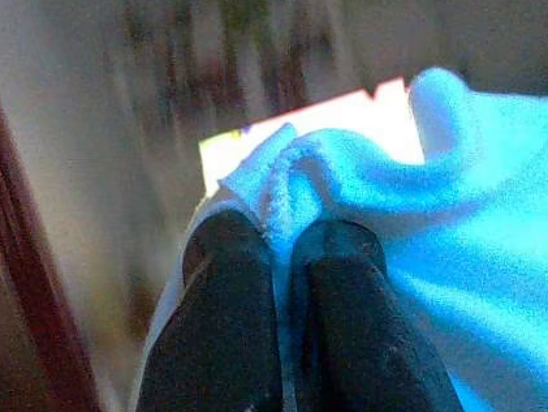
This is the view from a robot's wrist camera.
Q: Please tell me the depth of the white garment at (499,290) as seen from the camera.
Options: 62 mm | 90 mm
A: 90 mm
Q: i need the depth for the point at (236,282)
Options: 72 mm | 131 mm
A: 72 mm
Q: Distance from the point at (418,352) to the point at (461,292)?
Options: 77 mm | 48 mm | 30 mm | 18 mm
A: 30 mm
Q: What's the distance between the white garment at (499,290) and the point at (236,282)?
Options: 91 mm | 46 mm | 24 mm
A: 46 mm
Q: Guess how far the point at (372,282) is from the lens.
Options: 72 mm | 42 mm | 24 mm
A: 72 mm
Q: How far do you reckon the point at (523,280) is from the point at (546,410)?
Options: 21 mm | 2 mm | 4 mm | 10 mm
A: 21 mm
